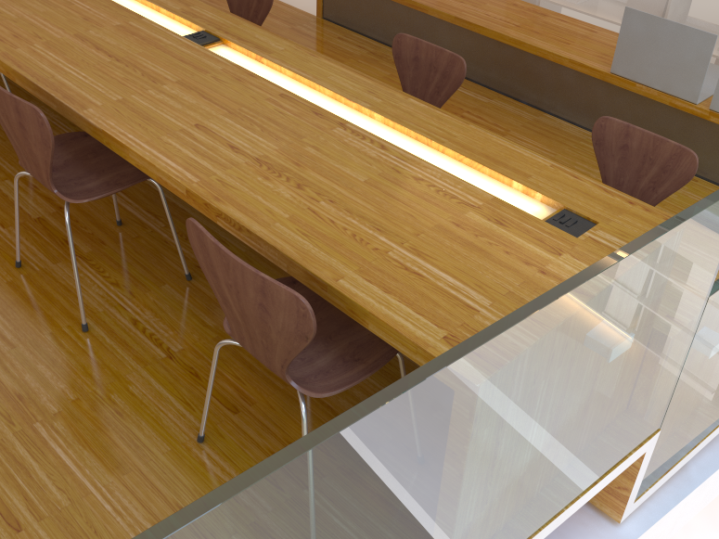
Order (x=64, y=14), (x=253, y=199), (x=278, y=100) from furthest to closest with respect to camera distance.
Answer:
(x=64, y=14) > (x=278, y=100) > (x=253, y=199)

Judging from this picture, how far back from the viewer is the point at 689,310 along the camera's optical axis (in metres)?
1.87

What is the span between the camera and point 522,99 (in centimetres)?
446

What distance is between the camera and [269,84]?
238cm

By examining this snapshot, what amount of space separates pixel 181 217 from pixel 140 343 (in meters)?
0.65

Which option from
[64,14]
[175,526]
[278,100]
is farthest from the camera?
[64,14]

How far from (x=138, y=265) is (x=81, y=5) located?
3.10 ft

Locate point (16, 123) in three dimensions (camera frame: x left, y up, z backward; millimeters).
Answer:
(886, 376, -2126)

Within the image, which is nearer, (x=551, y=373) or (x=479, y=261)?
(x=551, y=373)

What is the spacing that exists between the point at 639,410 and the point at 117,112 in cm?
154

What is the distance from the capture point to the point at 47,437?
209cm

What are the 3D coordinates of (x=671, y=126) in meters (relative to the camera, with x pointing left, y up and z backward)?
(-1.49, 0.68, -3.90)

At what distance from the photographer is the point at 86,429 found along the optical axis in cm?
211

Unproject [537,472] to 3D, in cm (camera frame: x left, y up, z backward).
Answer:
(-37, -42, -172)

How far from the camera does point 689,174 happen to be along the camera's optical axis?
266 cm

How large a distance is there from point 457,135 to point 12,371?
1365mm

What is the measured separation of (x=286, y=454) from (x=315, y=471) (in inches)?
2.7

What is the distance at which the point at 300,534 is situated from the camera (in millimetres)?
1192

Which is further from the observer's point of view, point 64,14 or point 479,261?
point 64,14

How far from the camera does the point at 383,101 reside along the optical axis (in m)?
2.32

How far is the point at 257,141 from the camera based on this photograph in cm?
210

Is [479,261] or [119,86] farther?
[119,86]

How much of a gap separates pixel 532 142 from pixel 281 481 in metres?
3.30
